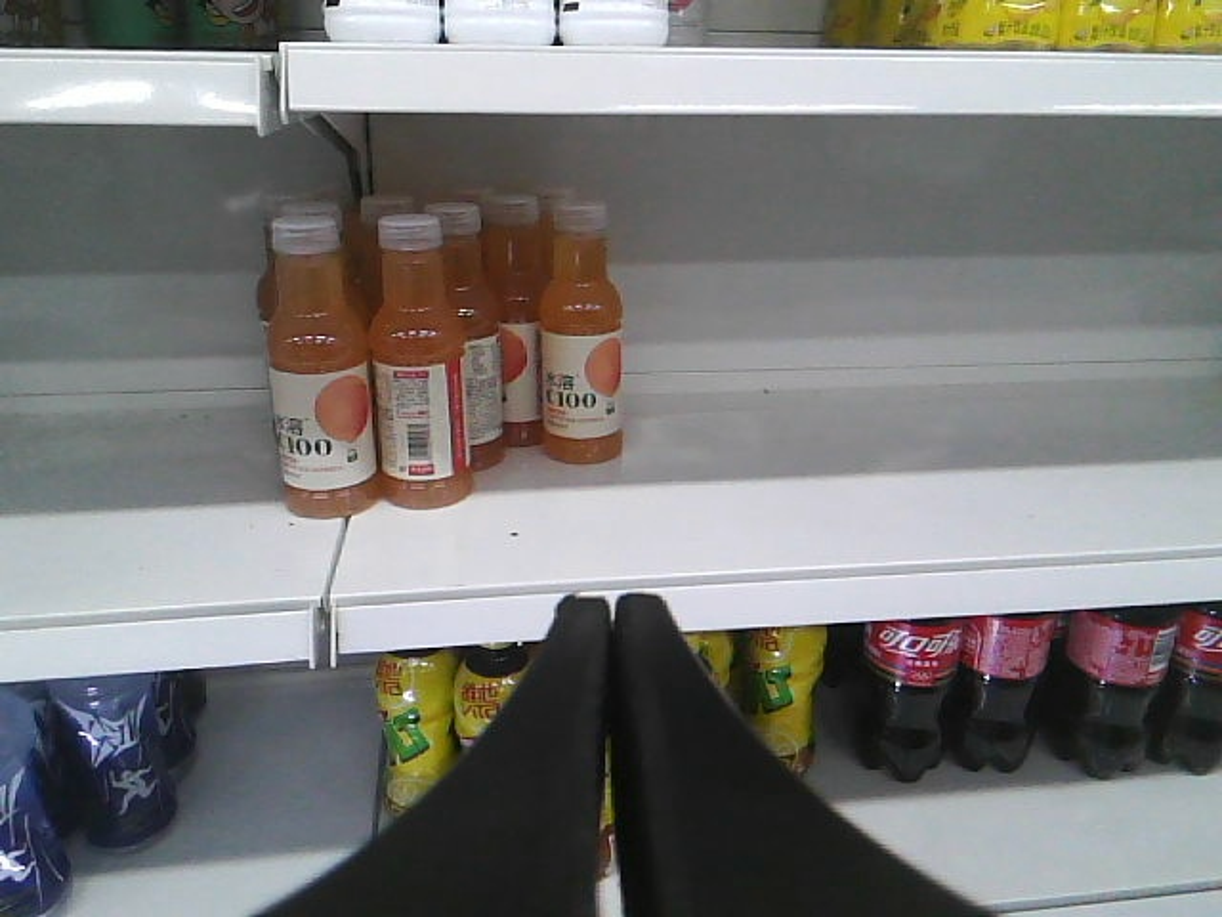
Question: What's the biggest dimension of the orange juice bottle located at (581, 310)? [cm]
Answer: 19.8

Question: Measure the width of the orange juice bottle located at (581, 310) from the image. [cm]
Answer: 6.0

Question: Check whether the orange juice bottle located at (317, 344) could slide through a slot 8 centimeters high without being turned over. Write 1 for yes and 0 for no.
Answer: 0

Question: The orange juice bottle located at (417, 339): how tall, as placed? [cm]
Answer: 19.0

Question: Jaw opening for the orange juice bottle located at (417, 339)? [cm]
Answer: 5.6

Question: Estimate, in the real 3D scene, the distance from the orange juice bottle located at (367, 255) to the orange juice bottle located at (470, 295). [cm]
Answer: 7.4

